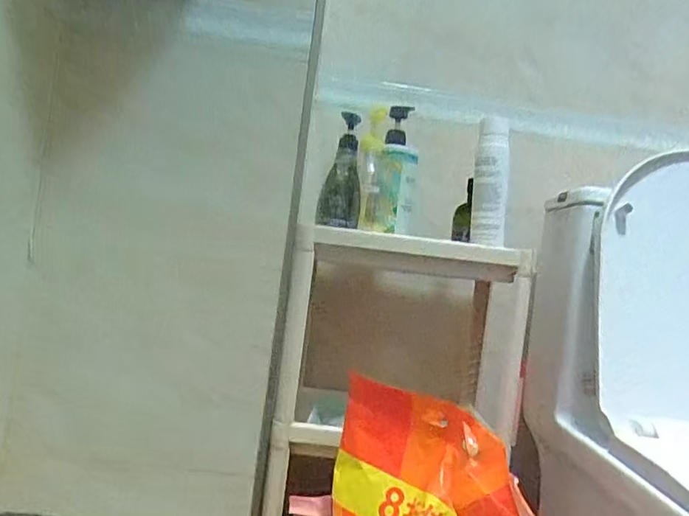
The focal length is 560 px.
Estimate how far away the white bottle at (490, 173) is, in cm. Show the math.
Endpoints: (495, 116), (486, 245)
Real size ≈ 19.5 cm
Size in the image = √((495 - 486)² + (245 - 116)²) = 129 px
Depth = focal length · real size / size in the image = 560 · 19.5 / 129 = 84.7 cm
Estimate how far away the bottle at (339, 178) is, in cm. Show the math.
Endpoints: (352, 112), (336, 227)
Real size ≈ 17.1 cm
Size in the image = √((352 - 336)² + (227 - 112)²) = 116 px
Depth = focal length · real size / size in the image = 560 · 17.1 / 116 = 82.6 cm
